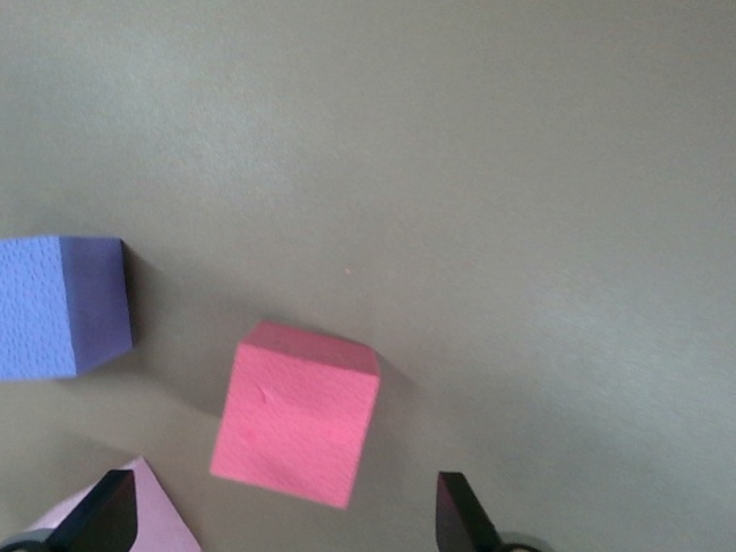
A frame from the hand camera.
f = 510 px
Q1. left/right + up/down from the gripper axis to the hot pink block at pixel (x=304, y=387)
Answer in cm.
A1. 0.4 cm right and 2.4 cm up

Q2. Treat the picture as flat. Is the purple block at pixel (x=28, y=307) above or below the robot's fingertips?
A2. Above

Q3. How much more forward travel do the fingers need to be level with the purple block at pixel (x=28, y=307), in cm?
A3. 5.7 cm

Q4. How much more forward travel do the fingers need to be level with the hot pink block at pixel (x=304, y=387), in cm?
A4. 5.1 cm

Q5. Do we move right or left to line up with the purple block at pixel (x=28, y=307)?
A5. Left

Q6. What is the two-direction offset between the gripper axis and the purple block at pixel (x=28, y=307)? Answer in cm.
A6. 11.3 cm left and 5.7 cm up

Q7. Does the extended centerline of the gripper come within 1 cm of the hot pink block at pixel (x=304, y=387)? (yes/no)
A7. No

